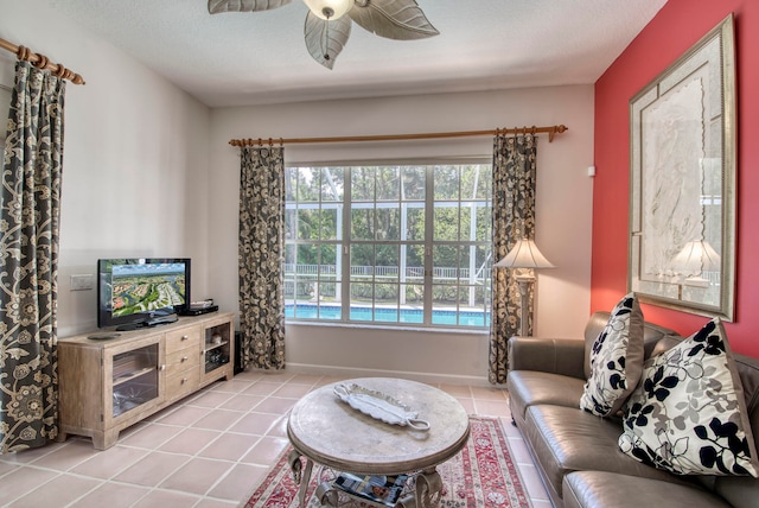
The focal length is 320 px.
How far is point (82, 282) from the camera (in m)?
2.289
